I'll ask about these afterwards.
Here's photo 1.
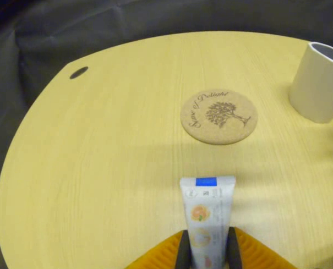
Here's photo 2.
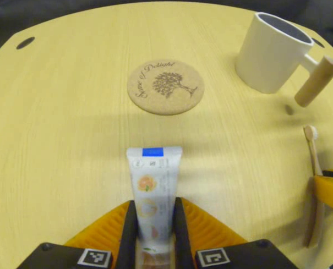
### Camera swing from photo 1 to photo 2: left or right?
Right.

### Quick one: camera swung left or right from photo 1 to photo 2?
Right.

